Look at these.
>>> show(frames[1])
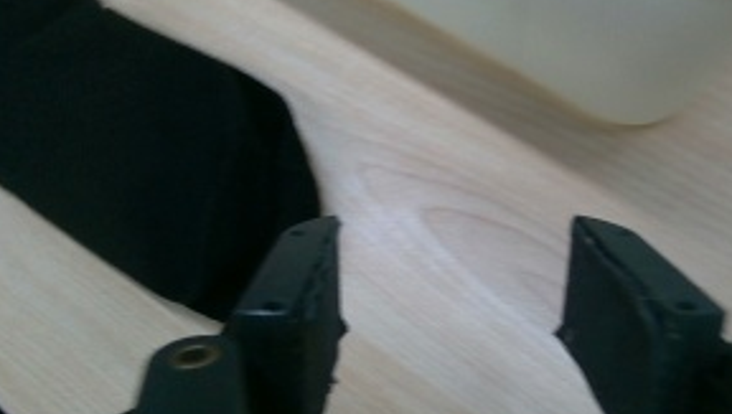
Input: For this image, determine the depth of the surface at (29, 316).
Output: Roughly 19.6 centimeters
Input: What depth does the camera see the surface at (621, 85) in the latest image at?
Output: Roughly 16.8 centimeters
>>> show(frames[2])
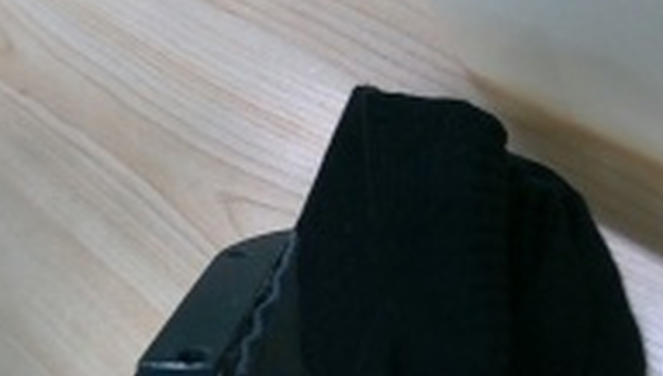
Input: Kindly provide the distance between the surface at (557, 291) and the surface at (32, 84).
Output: Roughly 22.5 centimeters
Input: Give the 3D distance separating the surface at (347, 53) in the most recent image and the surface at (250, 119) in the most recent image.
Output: Roughly 3.8 centimeters
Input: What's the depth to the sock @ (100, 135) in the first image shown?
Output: Roughly 21.9 centimeters
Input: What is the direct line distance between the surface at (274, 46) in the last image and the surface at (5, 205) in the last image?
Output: Roughly 11.1 centimeters
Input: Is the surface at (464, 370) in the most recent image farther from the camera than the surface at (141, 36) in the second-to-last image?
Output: No
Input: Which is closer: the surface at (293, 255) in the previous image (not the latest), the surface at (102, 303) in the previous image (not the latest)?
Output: The surface at (293, 255) in the previous image (not the latest)
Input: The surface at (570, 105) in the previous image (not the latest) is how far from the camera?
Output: Roughly 19.8 centimeters
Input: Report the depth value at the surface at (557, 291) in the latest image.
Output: Roughly 17.5 centimeters
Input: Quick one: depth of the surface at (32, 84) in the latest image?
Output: Roughly 30.9 centimeters
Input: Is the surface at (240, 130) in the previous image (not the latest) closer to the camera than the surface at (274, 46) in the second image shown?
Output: Yes
